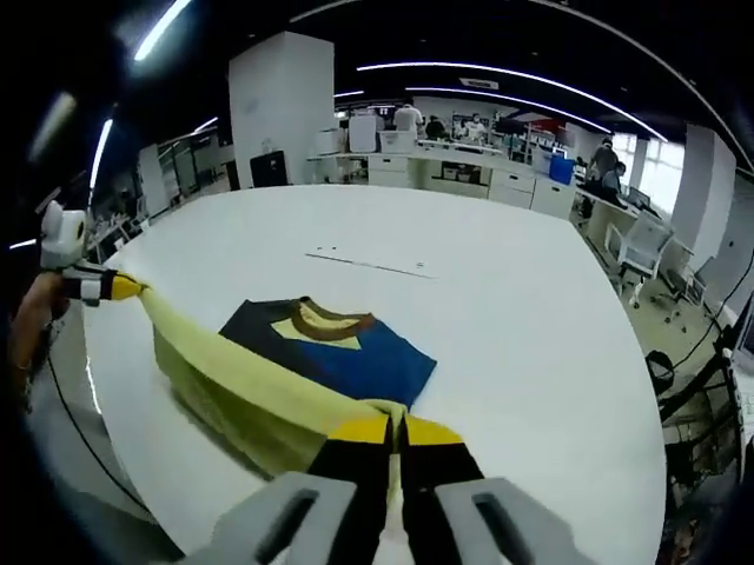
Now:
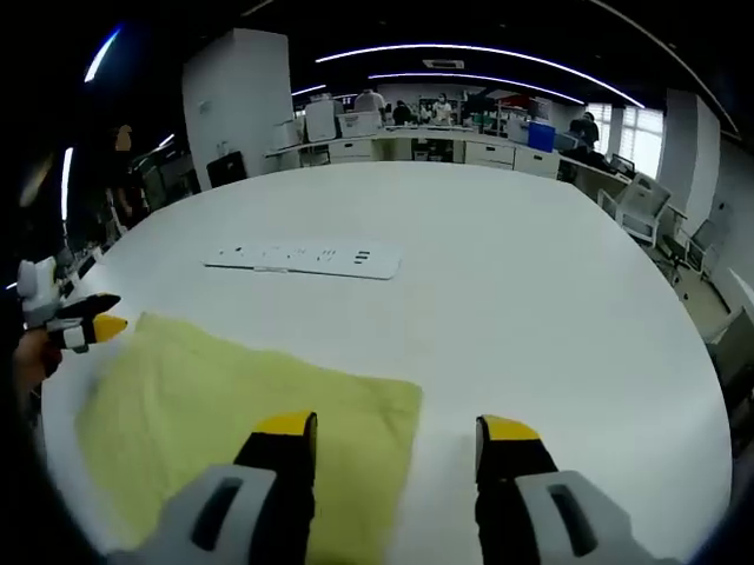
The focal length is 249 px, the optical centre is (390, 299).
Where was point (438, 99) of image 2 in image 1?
[472, 118]
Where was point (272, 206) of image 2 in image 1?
[345, 218]
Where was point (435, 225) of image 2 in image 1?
[461, 250]
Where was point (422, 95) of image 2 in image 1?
[456, 111]
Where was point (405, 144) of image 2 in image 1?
[437, 163]
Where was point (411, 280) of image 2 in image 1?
[447, 280]
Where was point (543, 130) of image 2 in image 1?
[564, 162]
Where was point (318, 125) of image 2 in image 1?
[360, 138]
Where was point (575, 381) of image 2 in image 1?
[523, 332]
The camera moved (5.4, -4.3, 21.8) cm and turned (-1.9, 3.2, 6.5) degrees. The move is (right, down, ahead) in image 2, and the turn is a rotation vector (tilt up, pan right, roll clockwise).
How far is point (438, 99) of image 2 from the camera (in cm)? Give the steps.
In image 1: (472, 118)
Lens distortion: too large to triangulate
Estimated depth ≈ 430.2 cm
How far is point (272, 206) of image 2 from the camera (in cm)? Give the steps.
In image 1: (345, 218)
Lens distortion: too large to triangulate
Estimated depth ≈ 46.2 cm
